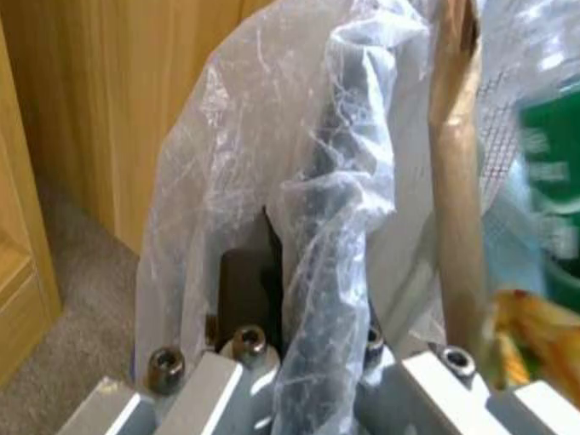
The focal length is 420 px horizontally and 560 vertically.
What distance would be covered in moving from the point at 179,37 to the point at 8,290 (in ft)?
0.694

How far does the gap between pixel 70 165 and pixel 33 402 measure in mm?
192

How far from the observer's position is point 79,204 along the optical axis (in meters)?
0.465

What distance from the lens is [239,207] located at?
0.126 metres

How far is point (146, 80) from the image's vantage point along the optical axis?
32.3cm

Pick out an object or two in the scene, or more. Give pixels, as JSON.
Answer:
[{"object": "crinkly liner bag", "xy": [235, 156]}]

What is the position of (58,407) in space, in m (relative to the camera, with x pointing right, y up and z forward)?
(-0.216, -0.133, 0.357)

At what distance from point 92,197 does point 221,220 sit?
0.375 meters

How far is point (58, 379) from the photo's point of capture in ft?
1.211

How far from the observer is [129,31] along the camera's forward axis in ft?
1.010

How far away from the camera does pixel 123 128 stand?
36.3cm

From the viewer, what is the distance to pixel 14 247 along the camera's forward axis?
1.089 ft

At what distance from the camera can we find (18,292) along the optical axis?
0.329 metres

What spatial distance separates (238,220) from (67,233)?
39.9 centimetres

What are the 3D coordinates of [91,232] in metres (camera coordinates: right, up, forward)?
(-0.229, -0.013, 0.455)
